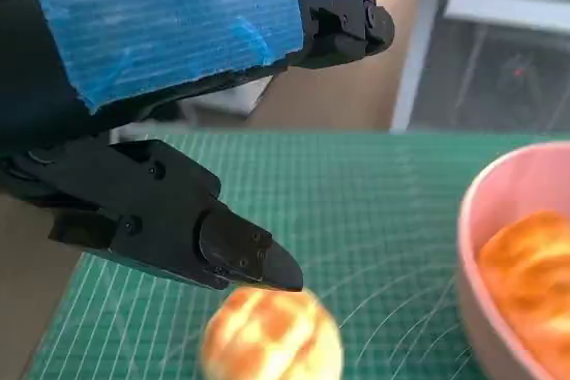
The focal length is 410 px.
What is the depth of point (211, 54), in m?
0.064
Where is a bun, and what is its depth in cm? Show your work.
Pixel: (274, 355)
Endpoints: (200, 351), (342, 351)
Size in the image = 342 - 200 = 142 px
Actual size ≈ 7.7 cm
Distance from the camera = focal length × actual size / size in the image = 410 × 7.7 / 142 = 22.2 cm
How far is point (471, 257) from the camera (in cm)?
18.8
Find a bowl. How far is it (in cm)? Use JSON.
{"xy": [490, 313], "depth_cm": 16.8}
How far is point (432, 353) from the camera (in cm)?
25.5
